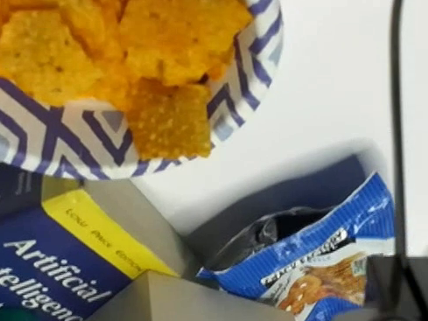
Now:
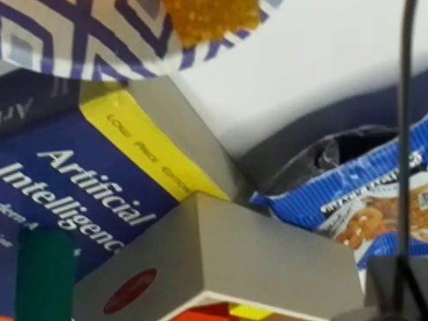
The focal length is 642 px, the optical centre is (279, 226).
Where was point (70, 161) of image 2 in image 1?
[33, 249]
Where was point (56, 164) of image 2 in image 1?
[20, 252]
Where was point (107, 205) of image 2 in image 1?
[66, 285]
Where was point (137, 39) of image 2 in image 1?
[99, 146]
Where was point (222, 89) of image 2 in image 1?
[169, 179]
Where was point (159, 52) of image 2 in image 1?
[117, 160]
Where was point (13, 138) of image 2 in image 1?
out of view
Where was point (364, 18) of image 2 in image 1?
[289, 119]
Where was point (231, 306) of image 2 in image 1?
out of view
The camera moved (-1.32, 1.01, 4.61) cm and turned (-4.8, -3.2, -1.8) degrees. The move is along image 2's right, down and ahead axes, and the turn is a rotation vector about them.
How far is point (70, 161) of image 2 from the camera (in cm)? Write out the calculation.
Match in image 1: (33, 249)
Lens distortion: small
Corrected for the turn = (33, 249) rotated by (4.8, 3.2, 1.8) degrees = (73, 188)
Disparity in y = 188 − 161 = 27 px
Pixels from centre = 188 − 226 = -38 px
Depth = (focal length × move down − pixels from centre × move ahead) / disparity = (642 × 1.01 − (-38) × 4.61) / 27 = (648.42 − (-175.18)) / 27 = 823.6 / 27 = 30.5 cm
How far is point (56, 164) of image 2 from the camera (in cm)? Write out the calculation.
Match in image 1: (20, 252)
Lens distortion: small
Corrected for the turn = (20, 252) rotated by (4.8, 3.2, 1.8) degrees = (61, 191)
Disparity in y = 191 − 164 = 27 px
Pixels from centre = 191 − 226 = -35 px
Depth = (focal length × move down − pixels from centre × move ahead) / disparity = (642 × 1.01 − (-35) × 4.61) / 27 = (648.42 − (-161.35)) / 27 = 809.77 / 27 = 30.0 cm
